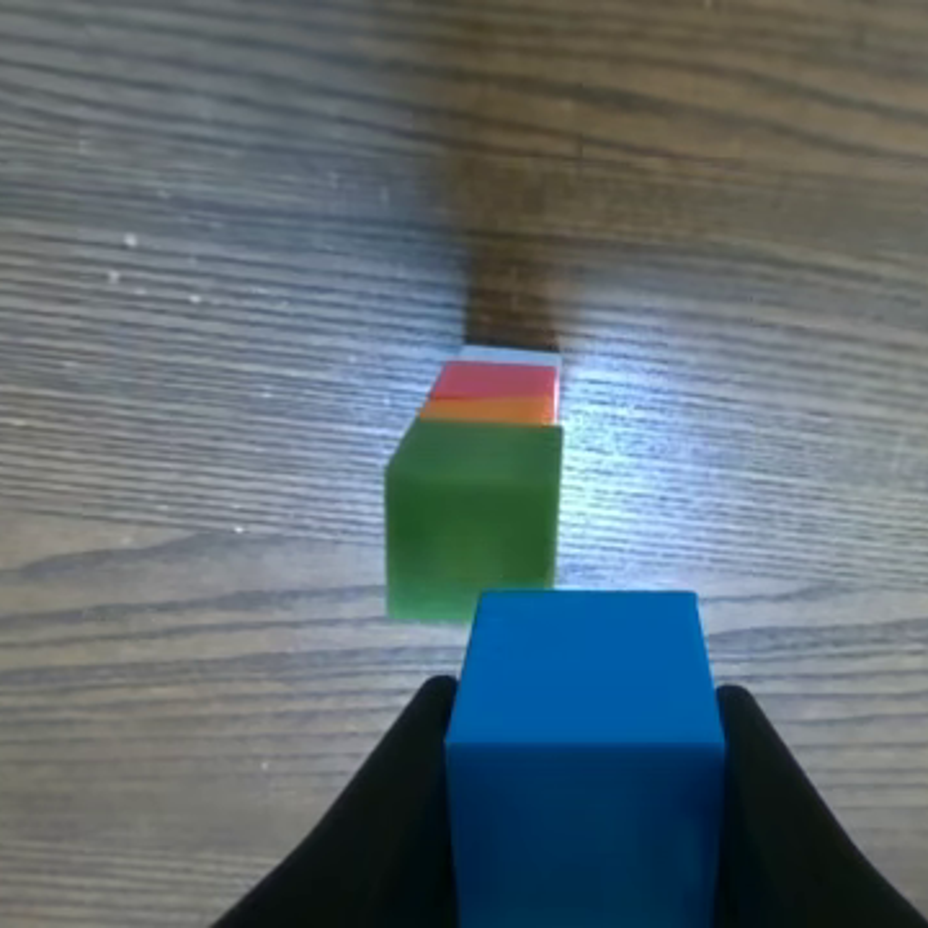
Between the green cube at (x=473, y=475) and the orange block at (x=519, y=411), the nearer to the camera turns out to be the green cube.
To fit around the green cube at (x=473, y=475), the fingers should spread 0.027 m.
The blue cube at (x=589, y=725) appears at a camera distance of 0.077 m.
